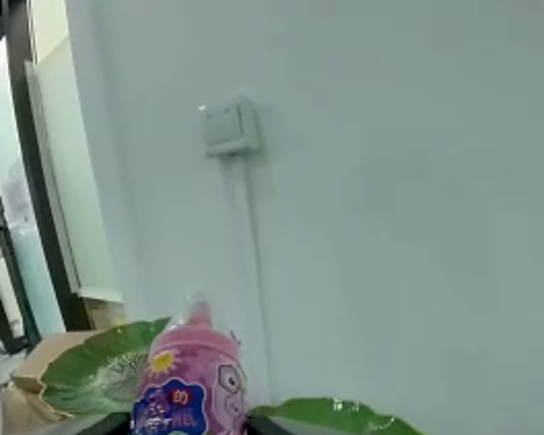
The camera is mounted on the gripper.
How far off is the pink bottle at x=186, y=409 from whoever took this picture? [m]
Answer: Estimated at 0.07 m.
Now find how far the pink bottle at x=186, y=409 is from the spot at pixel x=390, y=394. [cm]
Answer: Around 51 cm.
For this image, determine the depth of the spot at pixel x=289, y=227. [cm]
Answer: I'd estimate 51 cm.
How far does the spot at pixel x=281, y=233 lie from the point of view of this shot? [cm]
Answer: 52 cm.
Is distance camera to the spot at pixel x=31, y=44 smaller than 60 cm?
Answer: no
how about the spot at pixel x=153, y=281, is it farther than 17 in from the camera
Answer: yes
